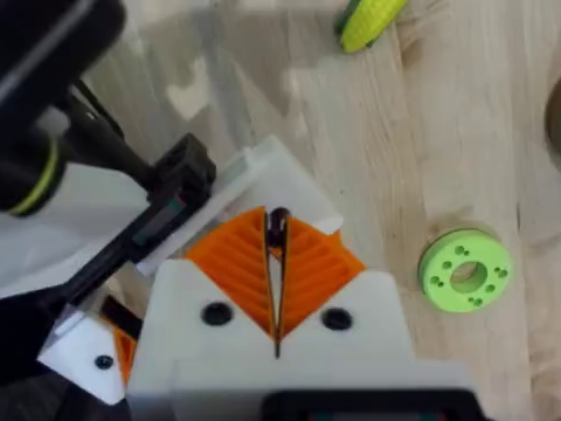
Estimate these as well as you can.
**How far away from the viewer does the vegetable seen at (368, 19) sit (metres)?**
Looks like 0.324 m.

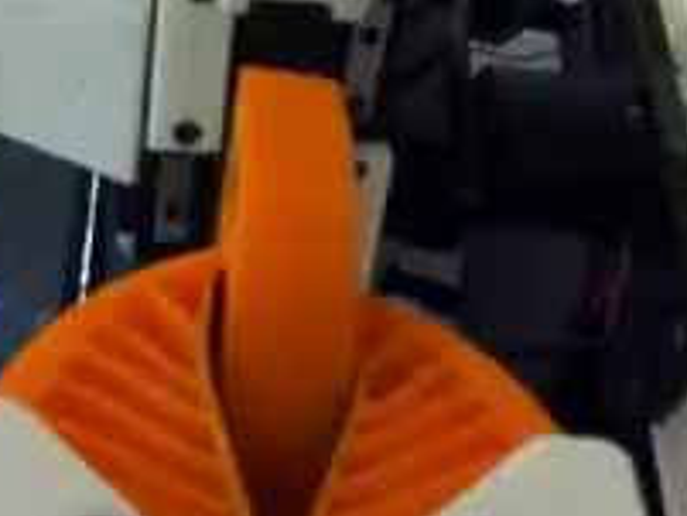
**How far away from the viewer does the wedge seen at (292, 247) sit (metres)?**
Looks like 0.173 m.

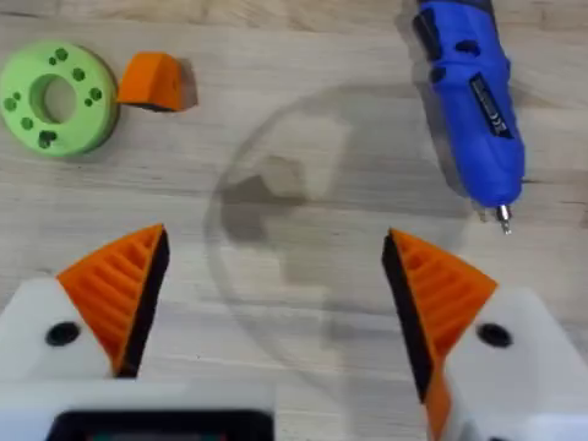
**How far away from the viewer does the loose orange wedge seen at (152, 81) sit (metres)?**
Looks like 0.278 m.

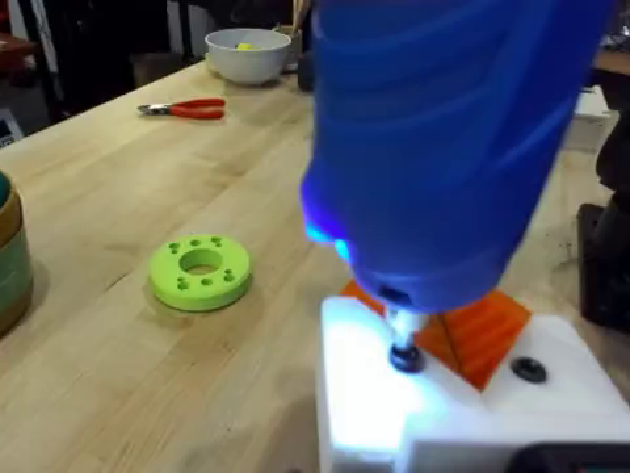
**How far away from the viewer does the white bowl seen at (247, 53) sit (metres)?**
Looks like 0.794 m.

